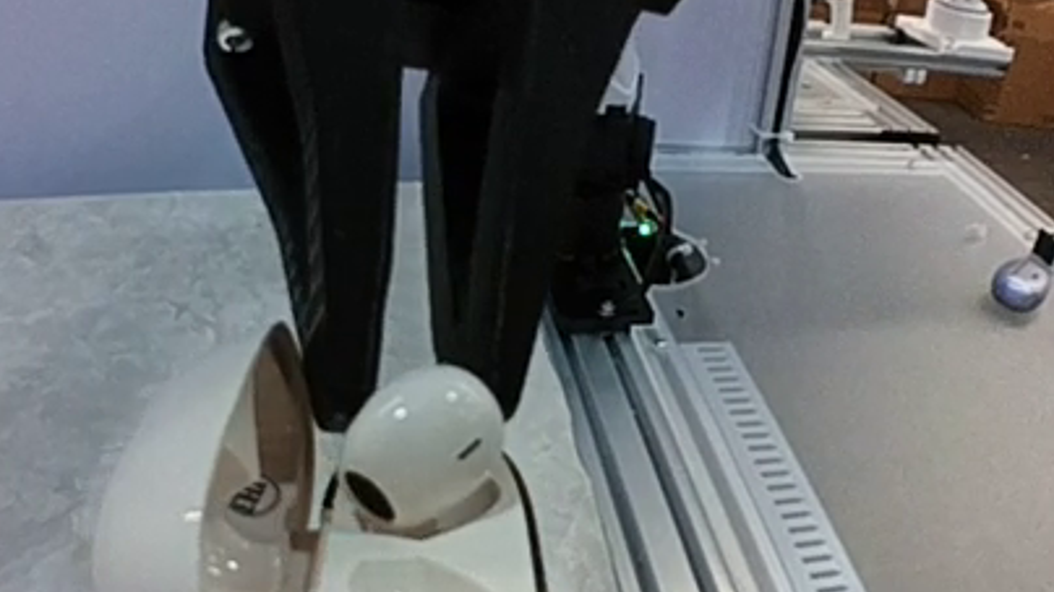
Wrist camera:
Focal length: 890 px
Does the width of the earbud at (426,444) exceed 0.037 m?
no
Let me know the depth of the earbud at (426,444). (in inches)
Roughly 3.5 in from the viewpoint.
